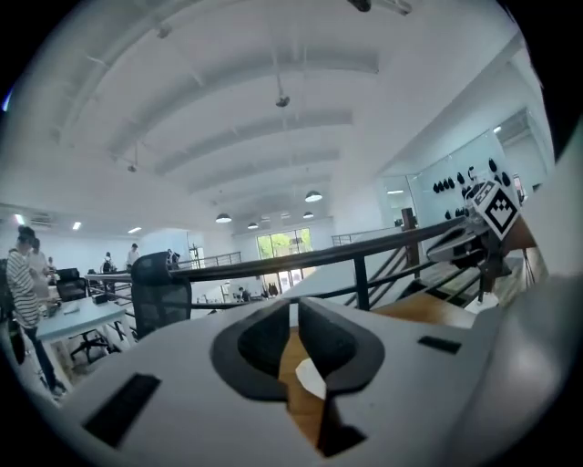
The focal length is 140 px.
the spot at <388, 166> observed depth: 2.3 m
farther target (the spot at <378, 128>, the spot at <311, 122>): the spot at <311, 122>
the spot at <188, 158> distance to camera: 2.8 m
